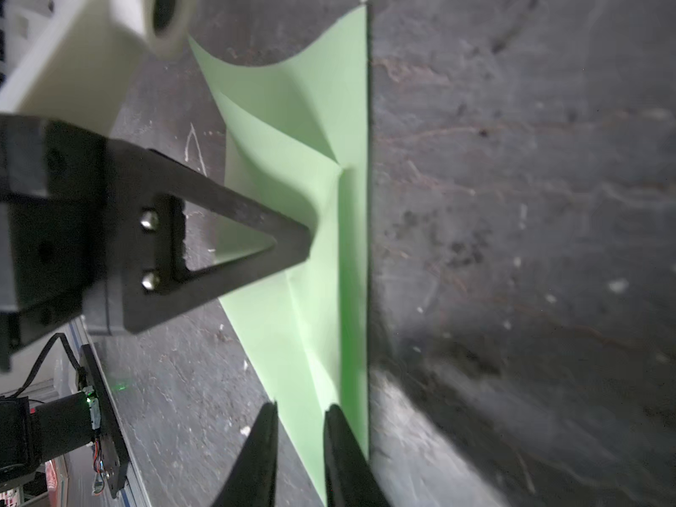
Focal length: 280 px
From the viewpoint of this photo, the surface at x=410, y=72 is 10.3 centimeters away.
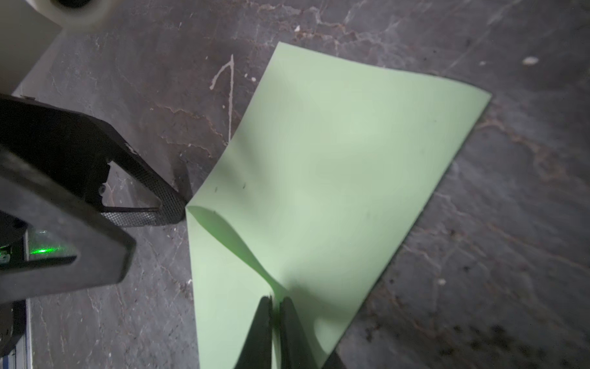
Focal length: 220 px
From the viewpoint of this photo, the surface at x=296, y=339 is 6.8 centimeters away.
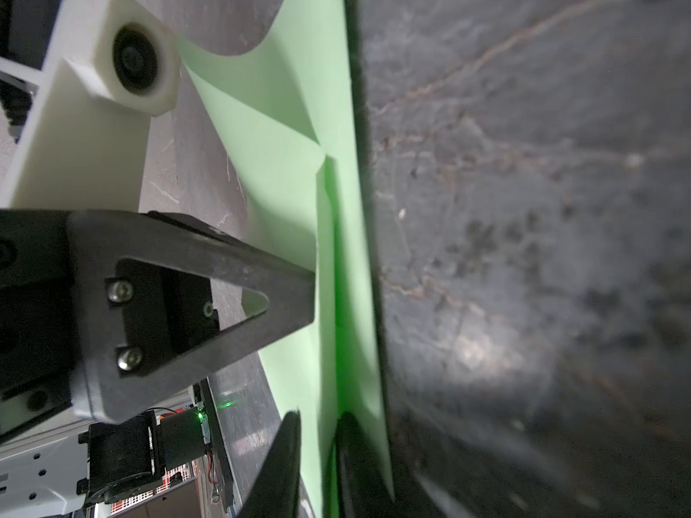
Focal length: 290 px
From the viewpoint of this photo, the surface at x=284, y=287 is 8.9 centimeters away.
